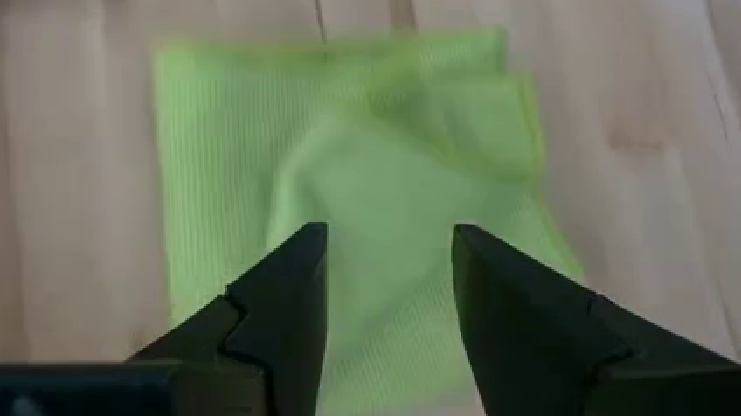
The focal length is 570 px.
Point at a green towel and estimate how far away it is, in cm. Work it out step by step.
Position in the image: (373, 135)
Edge pixels: (167, 239), (547, 215)
Size in the image = √((547 − 167)² + (239 − 215)²) = 381 px
True size ≈ 15.5 cm
Depth = focal length × true size ÷ size in the image = 570 × 15.5 ÷ 381 = 23.2 cm
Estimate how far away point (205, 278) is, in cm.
20.3
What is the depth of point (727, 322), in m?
0.265
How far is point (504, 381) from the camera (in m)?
0.080
